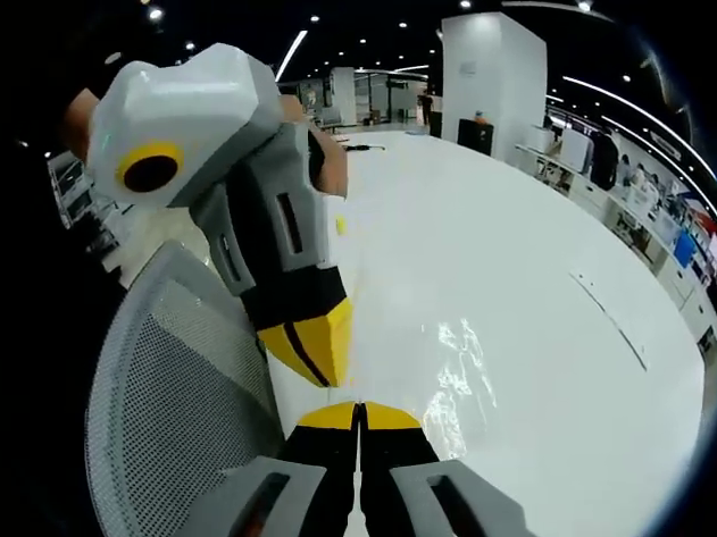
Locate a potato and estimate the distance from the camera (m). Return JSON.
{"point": null, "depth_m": null}
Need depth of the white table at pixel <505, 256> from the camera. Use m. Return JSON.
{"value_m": 0.412}
